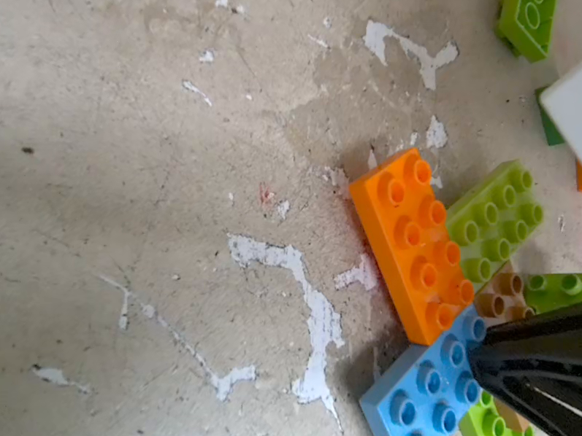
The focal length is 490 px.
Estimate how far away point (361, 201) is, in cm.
18.1
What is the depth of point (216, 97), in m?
0.162
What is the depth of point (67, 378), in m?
0.131
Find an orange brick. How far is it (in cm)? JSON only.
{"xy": [401, 211], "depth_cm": 18.1}
